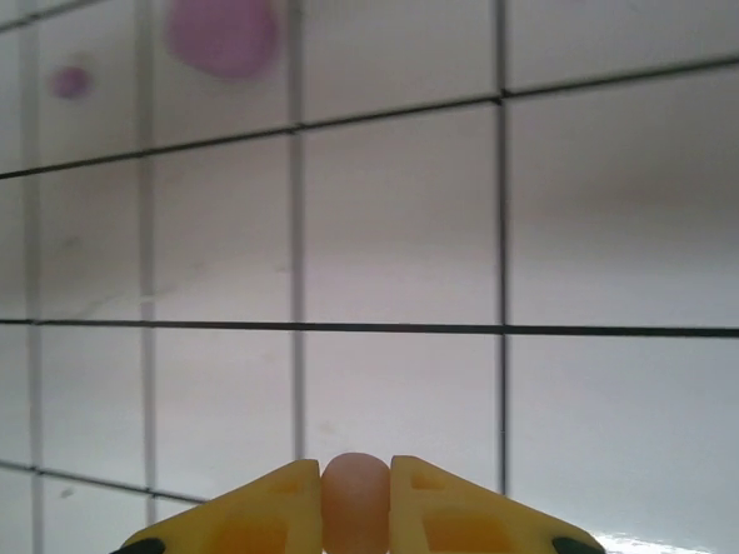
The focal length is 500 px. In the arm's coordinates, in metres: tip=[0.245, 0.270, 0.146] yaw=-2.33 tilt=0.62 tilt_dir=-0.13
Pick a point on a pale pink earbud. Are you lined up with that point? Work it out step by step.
Pale pink earbud: at (354, 512)
Going straight down, the gripper lands at: (355, 487)
Offset right in the image ≈ 0.004 m
Offset up in the image ≈ 0.000 m
Image right, in the arm's axes = (cos(yaw), sin(yaw)) = (cos(-2.33), sin(-2.33)) = (-0.688, -0.725)
Image up, in the arm's axes = (-sin(yaw), cos(yaw)) = (0.725, -0.688)
Move = offset right · image right + offset up · image up = 0.004 · (-0.688, -0.725) + 0.000 · (0.725, -0.688) = (-0.003, -0.003) m
Target = tip + move = (0.245, 0.270) + (-0.003, -0.003) = (0.242, 0.267) m
Length of the move = √((-0.003)² + (-0.003)²) = 0.004 m
Lined up (within 0.02 m)? 0.004 < 0.02, so yes
